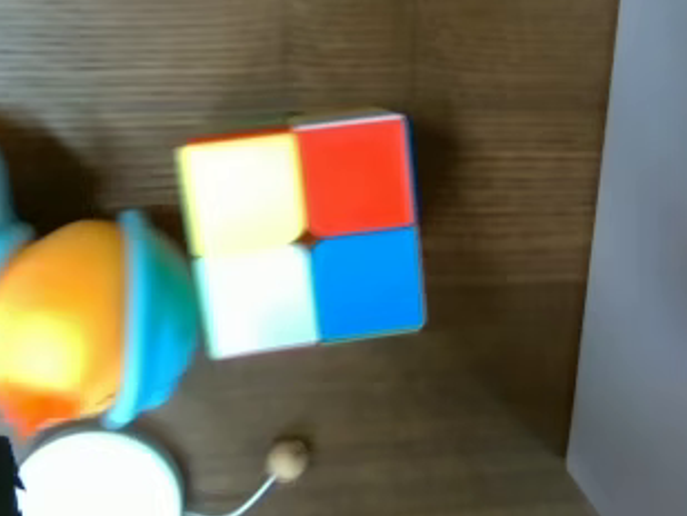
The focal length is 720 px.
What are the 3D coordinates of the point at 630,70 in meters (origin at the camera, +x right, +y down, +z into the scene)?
(0.080, -0.053, 0.196)

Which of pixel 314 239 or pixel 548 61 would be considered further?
pixel 548 61

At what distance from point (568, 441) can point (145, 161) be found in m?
0.161

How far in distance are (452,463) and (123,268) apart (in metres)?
0.127

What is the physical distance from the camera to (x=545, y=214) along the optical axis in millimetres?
219

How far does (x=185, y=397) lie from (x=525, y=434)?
11.0 cm

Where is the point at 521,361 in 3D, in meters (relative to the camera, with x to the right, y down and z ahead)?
(0.057, 0.033, 0.231)

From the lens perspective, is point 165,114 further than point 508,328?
No

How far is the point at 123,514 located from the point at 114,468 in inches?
0.61

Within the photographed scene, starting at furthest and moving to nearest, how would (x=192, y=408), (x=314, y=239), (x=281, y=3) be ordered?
(x=192, y=408)
(x=281, y=3)
(x=314, y=239)

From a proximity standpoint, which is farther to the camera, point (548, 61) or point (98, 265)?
point (548, 61)

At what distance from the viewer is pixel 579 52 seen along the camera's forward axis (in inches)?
8.15

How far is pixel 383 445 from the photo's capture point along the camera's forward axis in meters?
0.234

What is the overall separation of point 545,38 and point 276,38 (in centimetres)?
7.8

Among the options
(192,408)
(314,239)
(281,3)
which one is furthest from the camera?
(192,408)

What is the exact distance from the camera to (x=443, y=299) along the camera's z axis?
0.223 meters

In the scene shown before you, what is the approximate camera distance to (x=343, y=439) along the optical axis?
0.233 meters

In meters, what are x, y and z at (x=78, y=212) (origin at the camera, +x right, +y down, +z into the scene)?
(-0.075, -0.013, 0.206)

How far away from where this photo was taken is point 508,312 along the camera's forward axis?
0.742 ft

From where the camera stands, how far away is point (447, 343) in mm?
227

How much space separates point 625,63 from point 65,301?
0.159 metres

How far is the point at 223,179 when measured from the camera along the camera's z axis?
0.158 meters

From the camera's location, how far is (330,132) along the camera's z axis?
0.515ft
